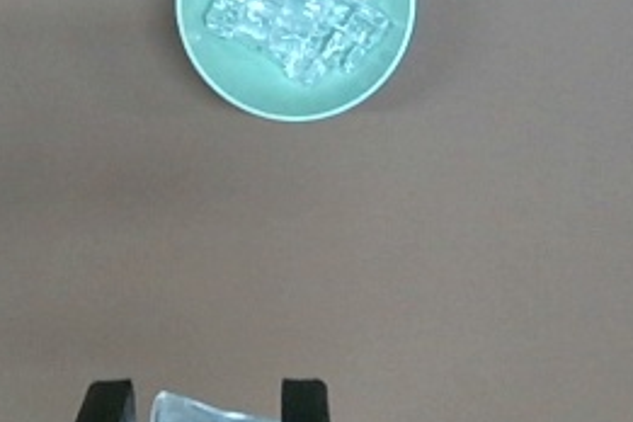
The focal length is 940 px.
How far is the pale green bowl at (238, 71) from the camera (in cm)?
53.7
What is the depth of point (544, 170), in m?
0.60
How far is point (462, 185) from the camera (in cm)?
60.3
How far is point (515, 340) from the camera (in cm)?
62.5
